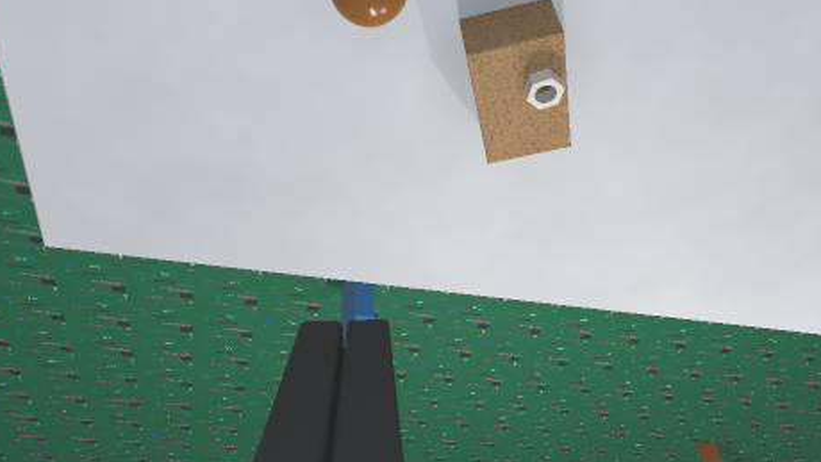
Input: What is the separation between the fingertips and the box at [505, 75], in centimeters?
Output: 28.3 cm
Input: Which direction and how far sideways to align the fingertips with the nut, in centimeters?
Output: right: 9.7 cm
Input: From fingertips to the surface at [488, 100], what's the distance, in centimeters?
Output: 28.8 cm
Input: Estimate the straight-line distance from the gripper tips to the surface at [63, 188]. (Unit: centimeters)
Output: 43.2 cm
Input: How far in front of the end effector tip, along its axis, is the nut, in centimeters?
Output: 27.4 cm
